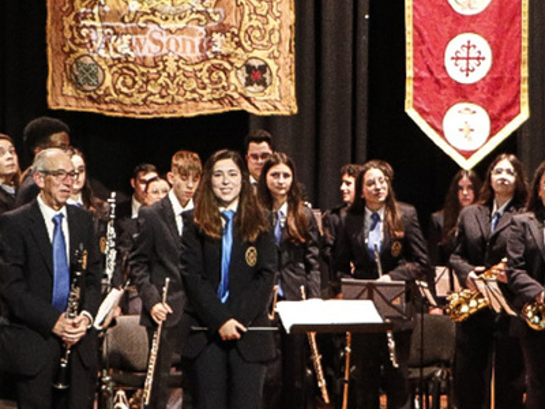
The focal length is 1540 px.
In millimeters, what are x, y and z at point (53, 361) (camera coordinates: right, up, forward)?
(-964, -694, 6783)

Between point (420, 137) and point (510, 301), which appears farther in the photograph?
point (420, 137)

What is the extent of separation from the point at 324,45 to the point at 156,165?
168 cm

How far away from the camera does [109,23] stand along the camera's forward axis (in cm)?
1181

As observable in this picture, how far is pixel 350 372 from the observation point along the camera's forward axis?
7644 mm

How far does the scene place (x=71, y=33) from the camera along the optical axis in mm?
11712

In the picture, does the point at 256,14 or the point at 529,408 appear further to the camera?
the point at 256,14

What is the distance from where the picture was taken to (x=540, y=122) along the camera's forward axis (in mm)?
12580

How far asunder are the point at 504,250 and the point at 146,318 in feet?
6.47

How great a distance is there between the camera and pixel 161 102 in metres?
11.9

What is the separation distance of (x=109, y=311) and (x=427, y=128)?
5.55 m

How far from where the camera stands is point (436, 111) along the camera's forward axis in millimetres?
12165

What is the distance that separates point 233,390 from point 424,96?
18.7 ft

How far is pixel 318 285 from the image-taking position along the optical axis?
878 cm

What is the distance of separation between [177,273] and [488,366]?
1980 mm

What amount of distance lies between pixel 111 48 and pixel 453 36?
2.69m

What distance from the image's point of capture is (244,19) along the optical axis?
11993mm

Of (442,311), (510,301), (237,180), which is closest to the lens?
(237,180)

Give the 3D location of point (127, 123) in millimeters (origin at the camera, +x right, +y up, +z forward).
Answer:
(-1168, 652, 12411)

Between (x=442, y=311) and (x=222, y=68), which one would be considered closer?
(x=442, y=311)

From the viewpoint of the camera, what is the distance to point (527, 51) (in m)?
12.4

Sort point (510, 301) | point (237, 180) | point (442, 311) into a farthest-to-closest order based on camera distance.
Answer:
point (442, 311)
point (510, 301)
point (237, 180)

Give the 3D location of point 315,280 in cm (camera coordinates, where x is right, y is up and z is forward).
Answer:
(24, -43, 878)
